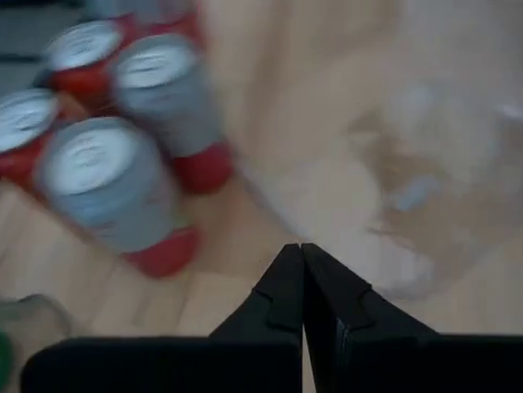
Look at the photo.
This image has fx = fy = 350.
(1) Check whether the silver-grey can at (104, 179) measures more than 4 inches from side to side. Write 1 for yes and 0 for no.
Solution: 0
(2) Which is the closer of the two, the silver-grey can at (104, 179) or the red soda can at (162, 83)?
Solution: Looks like the silver-grey can.
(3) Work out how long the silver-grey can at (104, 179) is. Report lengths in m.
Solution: About 0.112 metres.
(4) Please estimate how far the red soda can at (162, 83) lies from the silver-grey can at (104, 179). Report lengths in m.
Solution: roughly 0.077 metres
